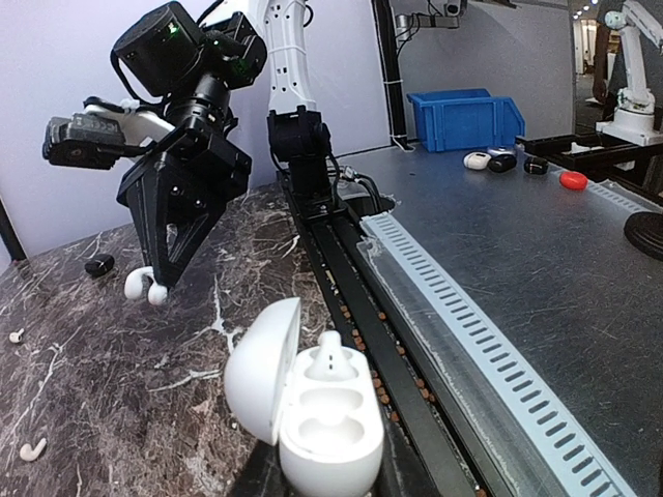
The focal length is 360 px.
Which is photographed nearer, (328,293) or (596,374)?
(596,374)

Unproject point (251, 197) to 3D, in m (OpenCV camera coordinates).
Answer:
(-0.136, -0.099, 0.660)

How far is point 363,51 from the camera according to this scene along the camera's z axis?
694mm

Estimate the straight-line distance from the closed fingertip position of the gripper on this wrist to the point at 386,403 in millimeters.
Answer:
166

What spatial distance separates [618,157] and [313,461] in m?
0.813

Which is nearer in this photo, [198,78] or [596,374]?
[596,374]

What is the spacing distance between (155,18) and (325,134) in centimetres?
32.1

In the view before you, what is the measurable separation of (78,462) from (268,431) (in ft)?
0.886

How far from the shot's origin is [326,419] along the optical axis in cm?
7.2

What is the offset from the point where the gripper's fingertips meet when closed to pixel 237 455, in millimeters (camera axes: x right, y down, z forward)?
(-62, 89, 122)

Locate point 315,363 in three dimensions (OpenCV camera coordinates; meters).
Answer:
(-0.002, 0.030, 0.090)

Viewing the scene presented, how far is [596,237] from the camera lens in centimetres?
34.7

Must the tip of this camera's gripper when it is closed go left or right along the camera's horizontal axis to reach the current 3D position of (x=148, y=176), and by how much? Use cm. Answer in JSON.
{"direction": "left", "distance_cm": 12.2}

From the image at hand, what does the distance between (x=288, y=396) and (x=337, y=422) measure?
0.013m

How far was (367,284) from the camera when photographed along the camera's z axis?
367 mm

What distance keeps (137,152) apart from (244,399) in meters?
0.214

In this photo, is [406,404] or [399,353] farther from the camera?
[399,353]

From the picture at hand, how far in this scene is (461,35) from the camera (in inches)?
33.94

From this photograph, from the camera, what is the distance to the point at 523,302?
28.9 cm

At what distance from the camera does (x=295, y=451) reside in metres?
0.065

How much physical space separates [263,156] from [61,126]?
61.1 centimetres

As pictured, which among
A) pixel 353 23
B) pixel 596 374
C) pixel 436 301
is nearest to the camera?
pixel 596 374

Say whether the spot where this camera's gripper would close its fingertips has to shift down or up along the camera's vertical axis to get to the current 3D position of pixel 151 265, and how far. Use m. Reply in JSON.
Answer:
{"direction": "up", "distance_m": 0.044}

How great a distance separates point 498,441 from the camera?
0.185m

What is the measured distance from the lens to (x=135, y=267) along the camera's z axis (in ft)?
1.609

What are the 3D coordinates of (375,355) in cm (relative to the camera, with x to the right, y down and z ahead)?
(4.3, 8.6, 27.9)

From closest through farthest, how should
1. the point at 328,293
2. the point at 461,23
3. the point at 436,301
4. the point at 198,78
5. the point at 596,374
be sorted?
the point at 596,374 < the point at 198,78 < the point at 436,301 < the point at 328,293 < the point at 461,23
